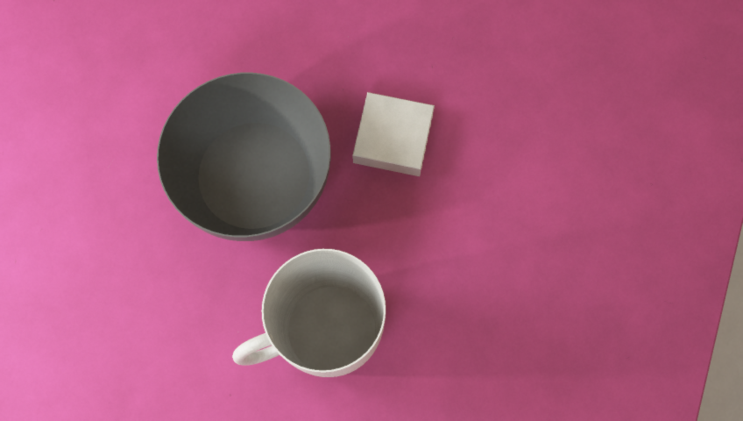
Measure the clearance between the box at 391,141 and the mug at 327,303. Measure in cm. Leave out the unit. 11
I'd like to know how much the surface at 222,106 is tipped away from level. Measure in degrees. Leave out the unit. 65
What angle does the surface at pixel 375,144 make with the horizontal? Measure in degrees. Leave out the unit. 0
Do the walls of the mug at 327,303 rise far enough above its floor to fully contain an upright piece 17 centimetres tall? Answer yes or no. No.
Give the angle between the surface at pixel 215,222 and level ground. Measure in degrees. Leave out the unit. 55
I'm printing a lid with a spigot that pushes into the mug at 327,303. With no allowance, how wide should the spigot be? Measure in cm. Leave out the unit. 9
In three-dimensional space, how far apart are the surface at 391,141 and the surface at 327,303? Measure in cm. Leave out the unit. 15
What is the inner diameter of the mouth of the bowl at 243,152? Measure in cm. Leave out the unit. 14
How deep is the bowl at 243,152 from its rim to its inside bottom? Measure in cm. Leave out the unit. 6
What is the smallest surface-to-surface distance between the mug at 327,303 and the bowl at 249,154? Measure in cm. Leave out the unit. 4
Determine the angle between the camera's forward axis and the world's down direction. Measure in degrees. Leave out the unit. 15
